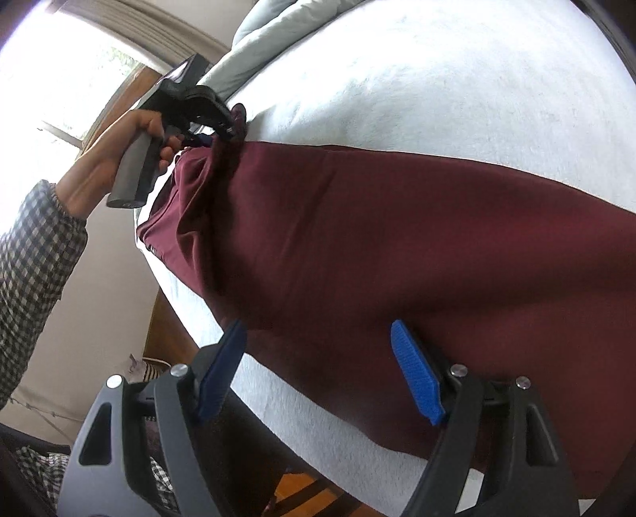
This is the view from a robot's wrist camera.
The segment joining the spot at pixel 455,271 and the white bed at pixel 437,79 has a length of 22 centimeters.
The segment joining the pants at pixel 378,238 and the spot at pixel 132,248 has a length of 166 centimeters.
The segment joining the spot at pixel 442,300 and the spot at pixel 328,101 has a length of 31 centimeters.
